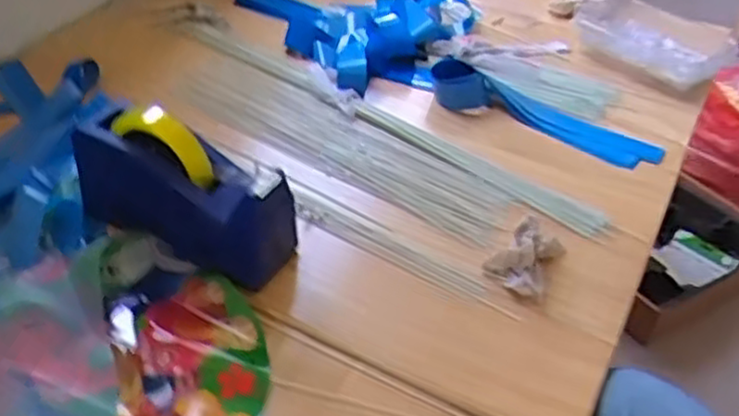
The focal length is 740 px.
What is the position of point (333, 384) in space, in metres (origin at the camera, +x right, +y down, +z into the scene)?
(-0.028, 0.136, 0.572)

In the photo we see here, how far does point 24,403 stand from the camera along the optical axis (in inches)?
20.39

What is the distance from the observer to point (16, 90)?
33.15 inches

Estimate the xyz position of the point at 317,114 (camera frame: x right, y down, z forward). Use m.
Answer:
(-0.060, -0.107, 0.843)

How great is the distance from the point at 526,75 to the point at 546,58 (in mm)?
53

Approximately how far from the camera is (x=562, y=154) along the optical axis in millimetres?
815

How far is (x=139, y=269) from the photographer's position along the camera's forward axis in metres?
0.641

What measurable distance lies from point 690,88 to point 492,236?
0.366 metres

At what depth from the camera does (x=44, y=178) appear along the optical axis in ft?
2.230

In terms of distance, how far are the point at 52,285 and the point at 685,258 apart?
115.3cm

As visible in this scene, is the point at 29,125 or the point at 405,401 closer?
the point at 405,401

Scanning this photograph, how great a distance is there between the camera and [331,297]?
0.635 m

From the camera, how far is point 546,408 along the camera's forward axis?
1.841 ft

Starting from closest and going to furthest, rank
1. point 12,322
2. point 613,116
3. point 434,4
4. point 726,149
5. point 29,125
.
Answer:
point 12,322 → point 29,125 → point 613,116 → point 434,4 → point 726,149

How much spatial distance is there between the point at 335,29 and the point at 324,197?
0.323 metres

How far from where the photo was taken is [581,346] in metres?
0.608

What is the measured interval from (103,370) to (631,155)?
0.576 metres

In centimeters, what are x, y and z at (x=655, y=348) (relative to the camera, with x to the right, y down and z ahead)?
(47.8, 23.6, 126.7)

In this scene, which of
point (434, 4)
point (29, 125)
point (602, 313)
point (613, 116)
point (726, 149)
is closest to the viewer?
point (602, 313)

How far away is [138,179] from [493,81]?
0.446m

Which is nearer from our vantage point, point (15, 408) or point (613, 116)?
point (15, 408)

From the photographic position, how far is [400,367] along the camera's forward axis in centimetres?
58.3

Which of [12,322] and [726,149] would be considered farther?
[726,149]
